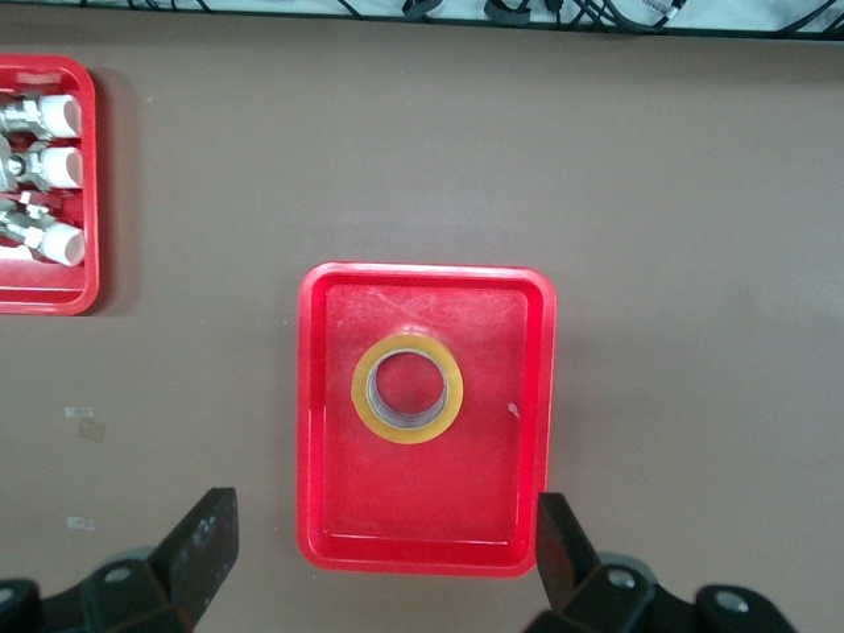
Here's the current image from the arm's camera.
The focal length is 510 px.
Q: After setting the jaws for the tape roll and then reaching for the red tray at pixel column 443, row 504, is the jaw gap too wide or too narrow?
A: too narrow
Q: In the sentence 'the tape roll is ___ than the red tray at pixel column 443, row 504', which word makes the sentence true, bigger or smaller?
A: smaller
